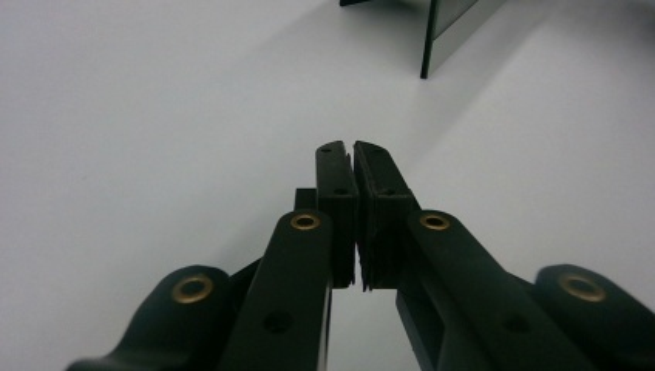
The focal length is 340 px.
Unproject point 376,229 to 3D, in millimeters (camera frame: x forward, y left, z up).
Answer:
(86, -12, -11)

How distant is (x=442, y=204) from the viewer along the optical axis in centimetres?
19.0

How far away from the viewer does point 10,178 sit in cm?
17.6

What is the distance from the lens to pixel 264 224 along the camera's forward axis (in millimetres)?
176

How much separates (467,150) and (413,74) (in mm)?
69

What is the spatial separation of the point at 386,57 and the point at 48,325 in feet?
0.807

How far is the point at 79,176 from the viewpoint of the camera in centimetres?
18.0

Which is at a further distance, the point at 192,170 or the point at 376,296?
the point at 192,170

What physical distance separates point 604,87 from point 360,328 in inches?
10.07

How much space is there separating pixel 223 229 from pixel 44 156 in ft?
0.362

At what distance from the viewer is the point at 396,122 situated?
0.216 meters

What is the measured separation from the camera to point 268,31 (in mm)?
246

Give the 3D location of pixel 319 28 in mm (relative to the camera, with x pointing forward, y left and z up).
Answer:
(253, 7, 119)

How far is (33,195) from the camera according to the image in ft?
0.567

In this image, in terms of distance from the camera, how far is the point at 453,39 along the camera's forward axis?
25.9cm

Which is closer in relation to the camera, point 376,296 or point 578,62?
point 376,296

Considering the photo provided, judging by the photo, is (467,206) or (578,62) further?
(578,62)
